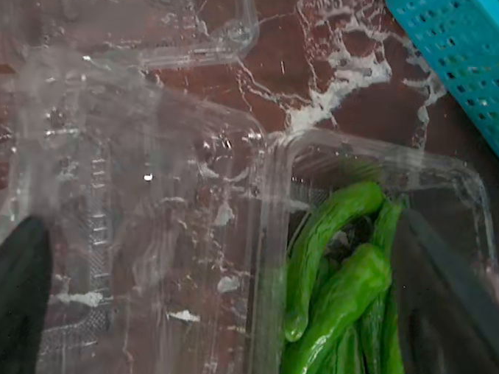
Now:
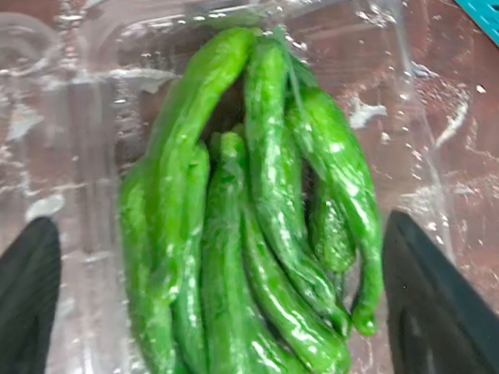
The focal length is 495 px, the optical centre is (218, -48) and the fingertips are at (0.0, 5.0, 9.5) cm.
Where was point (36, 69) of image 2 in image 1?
[237, 180]
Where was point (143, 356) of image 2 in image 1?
out of view
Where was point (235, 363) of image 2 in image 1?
out of view
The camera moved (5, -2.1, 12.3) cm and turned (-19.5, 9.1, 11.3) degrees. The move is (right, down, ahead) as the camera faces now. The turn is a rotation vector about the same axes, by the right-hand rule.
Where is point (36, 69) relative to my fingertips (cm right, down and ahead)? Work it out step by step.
In image 1: (237, 180)
Lens distortion: small
Without the rotation = (237, 180) rotated by (19.5, -9.1, -11.3) degrees = (184, -2)
Shift in x = 184 - 36 = 148 px
Pixels from centre = 184 - 218 = -34 px
Depth = (focal length · move right - pixels from centre · move ahead) / shift = (495 · 5 - (-34) · 12.3) / 148 = (2475 - (-418.2)) / 148 = 2893.2 / 148 = 19.5 cm
Right of the camera ≈ -7.2 cm
Down from the camera ≈ 4.3 cm
From the fingertips = (right, down, depth) - fingertips = (-7.2, 4.3, 19.5) - (0.0, 5.0, 9.5) = (-7.2, -0.7, 10.0) cm
Between the fingers? no
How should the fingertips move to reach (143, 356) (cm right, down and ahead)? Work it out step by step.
In image 1: out of view, so can't triangulate
Depth by eye ≈ 18.4 cm
Right of the camera ≈ -2.8 cm
Down from the camera ≈ 14.1 cm
From the fingertips = (right, down, depth) - fingertips = (-2.8, 14.1, 18.4) - (0.0, 5.0, 9.5) = (-2.8, 9.1, 8.9) cm
Between the fingers? no
